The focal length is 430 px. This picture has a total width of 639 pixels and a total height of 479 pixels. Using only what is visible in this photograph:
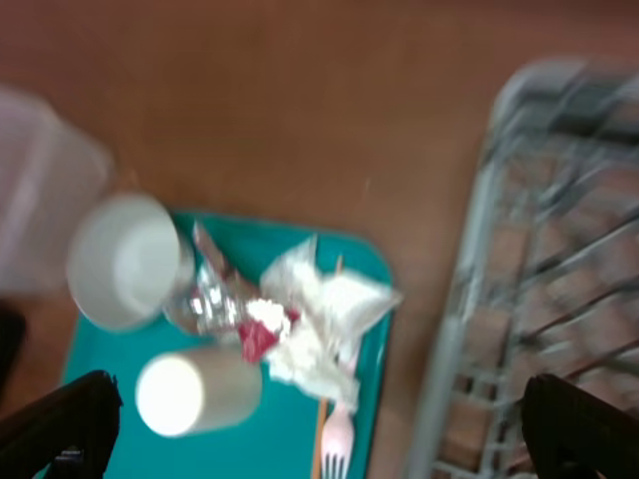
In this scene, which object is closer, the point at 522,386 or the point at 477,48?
the point at 522,386

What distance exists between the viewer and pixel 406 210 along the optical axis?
373 millimetres

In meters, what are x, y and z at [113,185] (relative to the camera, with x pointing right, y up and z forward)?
(-0.223, 0.059, 0.467)

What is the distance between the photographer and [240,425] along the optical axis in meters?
0.376

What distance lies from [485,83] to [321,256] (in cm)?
20.9

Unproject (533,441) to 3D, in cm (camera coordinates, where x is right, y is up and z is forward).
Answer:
(4.5, -4.3, 9.1)

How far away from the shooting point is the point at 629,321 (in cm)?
30.7

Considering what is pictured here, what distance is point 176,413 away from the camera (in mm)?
303

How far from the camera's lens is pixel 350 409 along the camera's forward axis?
0.341 m

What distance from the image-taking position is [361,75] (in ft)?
1.348

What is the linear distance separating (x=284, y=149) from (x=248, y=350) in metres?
0.194

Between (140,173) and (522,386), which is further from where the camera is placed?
(140,173)

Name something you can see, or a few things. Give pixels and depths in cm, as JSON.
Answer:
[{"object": "napkin", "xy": [324, 313], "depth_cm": 34.4}]

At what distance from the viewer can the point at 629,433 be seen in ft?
0.215

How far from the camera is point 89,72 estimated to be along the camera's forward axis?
0.510m

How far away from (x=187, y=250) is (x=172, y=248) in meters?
0.050

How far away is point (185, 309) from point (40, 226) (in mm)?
165

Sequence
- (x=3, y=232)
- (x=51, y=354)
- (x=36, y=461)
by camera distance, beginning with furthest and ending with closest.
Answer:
(x=51, y=354), (x=3, y=232), (x=36, y=461)
